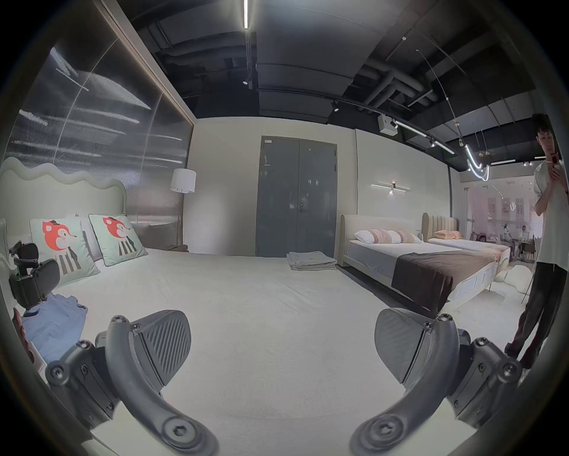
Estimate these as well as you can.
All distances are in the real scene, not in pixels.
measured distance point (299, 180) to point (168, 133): 234.6 centimetres.
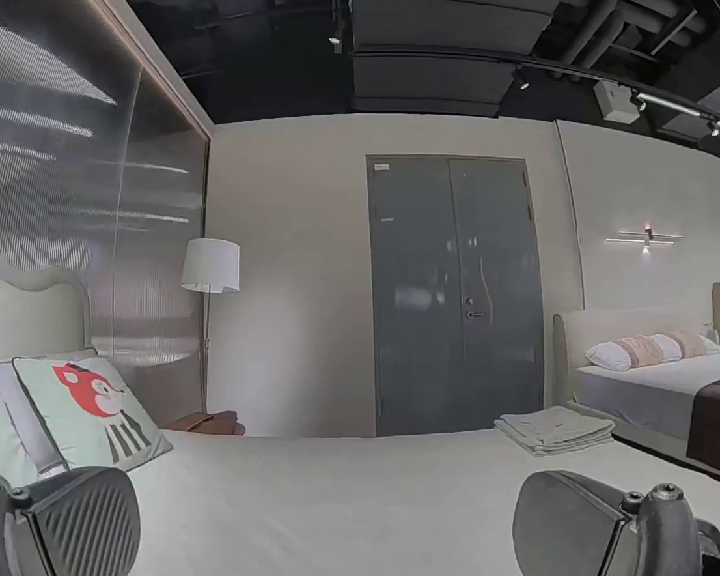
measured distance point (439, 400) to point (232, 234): 214.8 centimetres.
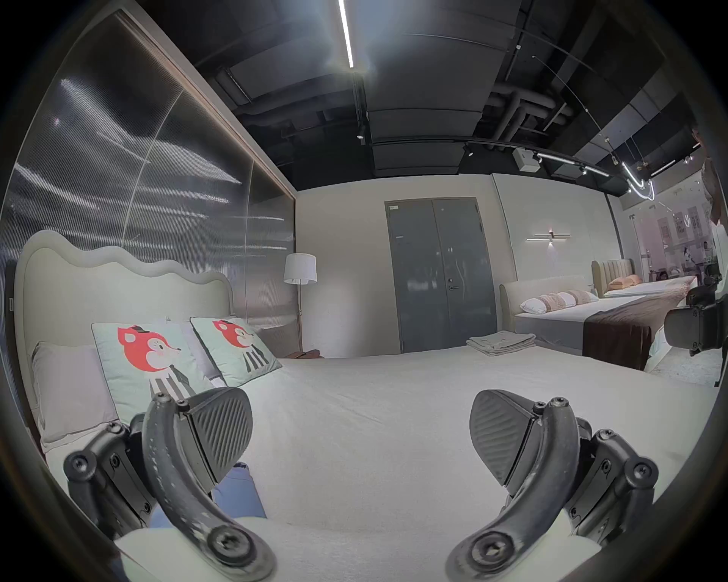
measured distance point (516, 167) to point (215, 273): 464.4 centimetres.
